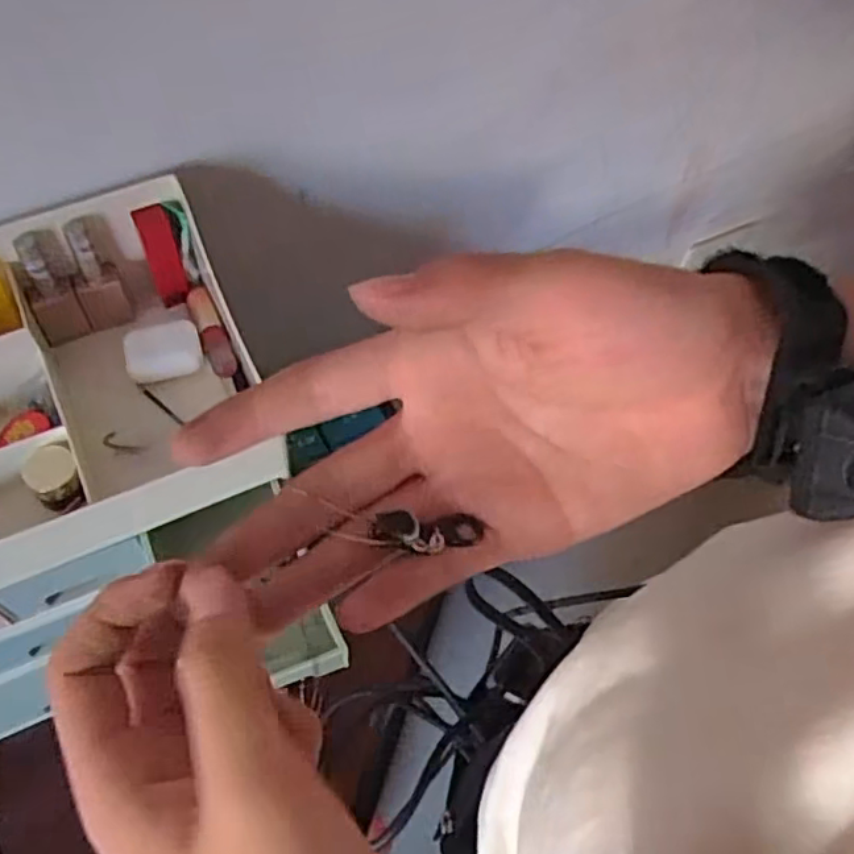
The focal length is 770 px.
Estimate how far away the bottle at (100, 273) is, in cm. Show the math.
Edge pixels: (72, 219), (115, 327)
Actual size ≈ 8.1 cm
Size in pixels = √((115 − 72)² + (327 − 219)²) = 116 px
Depth = focal length × actual size / size in pixels = 770 × 8.1 / 116 = 53.8 cm
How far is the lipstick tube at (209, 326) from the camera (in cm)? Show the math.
Edge pixels: (193, 286), (229, 378)
Actual size ≈ 7.1 cm
Size in pixels = √((229 − 193)² + (378 − 286)²) = 99 px
Depth = focal length × actual size / size in pixels = 770 × 7.1 / 99 = 55.2 cm
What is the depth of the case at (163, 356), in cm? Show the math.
Edge pixels: (124, 360), (201, 343)
Actual size ≈ 5.4 cm
Size in pixels = √((201 − 124)² + (360 − 343)²) = 79 px
Depth = focal length × actual size / size in pixels = 770 × 5.4 / 79 = 52.6 cm
